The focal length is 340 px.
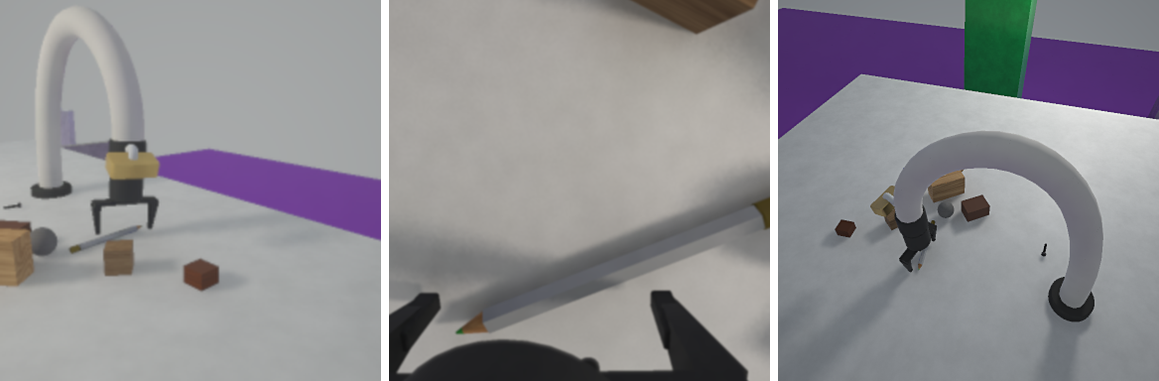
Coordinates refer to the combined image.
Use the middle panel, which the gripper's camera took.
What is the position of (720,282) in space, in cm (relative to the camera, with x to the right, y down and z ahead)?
(6.0, 3.9, 14.1)

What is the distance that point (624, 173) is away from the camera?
126mm

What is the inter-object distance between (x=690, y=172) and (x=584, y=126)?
0.145 feet

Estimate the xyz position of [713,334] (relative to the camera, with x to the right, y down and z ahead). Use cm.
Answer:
(6.1, 6.5, 14.8)

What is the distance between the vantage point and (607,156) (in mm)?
124

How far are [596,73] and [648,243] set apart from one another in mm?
68

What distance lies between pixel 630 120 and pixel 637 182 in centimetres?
2.3

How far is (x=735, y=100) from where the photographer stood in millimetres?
120

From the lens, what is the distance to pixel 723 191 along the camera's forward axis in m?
0.130

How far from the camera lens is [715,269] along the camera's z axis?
0.457ft

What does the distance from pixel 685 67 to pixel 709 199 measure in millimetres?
51

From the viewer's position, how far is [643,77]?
11.7cm

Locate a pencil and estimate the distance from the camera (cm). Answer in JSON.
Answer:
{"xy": [636, 264], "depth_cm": 12.5}

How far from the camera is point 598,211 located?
0.130 m

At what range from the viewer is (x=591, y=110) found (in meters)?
0.119
